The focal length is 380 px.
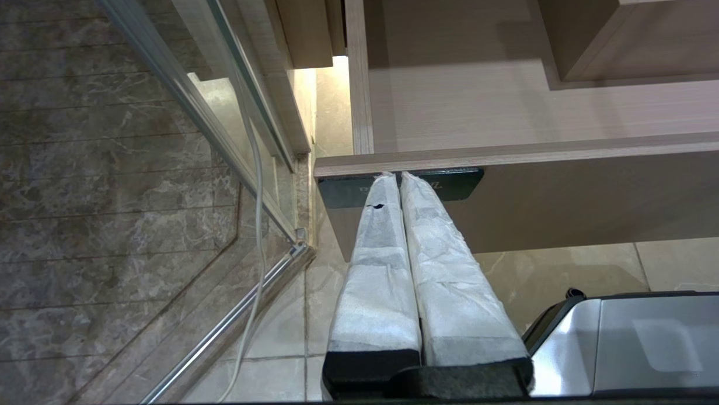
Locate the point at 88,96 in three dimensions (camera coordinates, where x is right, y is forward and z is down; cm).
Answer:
(-54.5, 75.2, -21.3)

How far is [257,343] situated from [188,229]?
0.23 metres

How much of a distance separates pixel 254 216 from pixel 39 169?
1.356 ft

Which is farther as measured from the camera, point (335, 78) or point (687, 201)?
point (335, 78)

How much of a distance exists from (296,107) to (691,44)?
493mm

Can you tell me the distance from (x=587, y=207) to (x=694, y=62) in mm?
340

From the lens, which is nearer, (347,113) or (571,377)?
(571,377)

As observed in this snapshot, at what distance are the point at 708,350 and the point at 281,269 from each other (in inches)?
20.97

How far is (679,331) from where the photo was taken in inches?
14.82

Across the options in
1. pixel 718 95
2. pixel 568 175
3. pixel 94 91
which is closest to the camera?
pixel 568 175

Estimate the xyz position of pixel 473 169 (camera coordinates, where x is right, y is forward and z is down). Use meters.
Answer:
(0.064, 0.213, -0.018)

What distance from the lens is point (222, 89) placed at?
34.7 centimetres

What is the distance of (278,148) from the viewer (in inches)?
22.75

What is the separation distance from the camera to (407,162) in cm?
21.0

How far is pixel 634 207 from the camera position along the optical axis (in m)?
0.28

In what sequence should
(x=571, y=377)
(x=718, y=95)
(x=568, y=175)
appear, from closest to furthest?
(x=568, y=175), (x=571, y=377), (x=718, y=95)

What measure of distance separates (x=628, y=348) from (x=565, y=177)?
0.26m

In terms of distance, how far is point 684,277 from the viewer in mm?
636

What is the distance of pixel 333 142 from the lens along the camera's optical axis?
747mm

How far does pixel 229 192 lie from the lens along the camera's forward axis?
680 millimetres

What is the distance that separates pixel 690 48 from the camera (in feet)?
1.40

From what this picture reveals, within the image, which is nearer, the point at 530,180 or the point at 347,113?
the point at 530,180

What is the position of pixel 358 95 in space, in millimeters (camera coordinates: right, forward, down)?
(-2, 313, -88)
